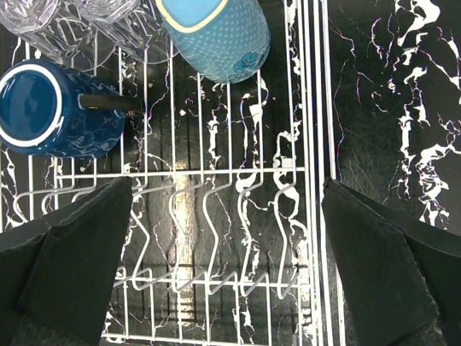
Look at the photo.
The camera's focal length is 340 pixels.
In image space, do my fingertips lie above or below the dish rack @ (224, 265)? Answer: above
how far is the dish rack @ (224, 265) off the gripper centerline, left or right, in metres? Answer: left: 0.003
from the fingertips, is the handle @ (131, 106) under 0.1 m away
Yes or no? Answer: no
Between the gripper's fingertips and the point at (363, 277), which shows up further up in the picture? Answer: the gripper's fingertips
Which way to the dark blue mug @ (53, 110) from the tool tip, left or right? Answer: left
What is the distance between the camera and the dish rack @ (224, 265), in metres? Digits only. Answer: 0.351
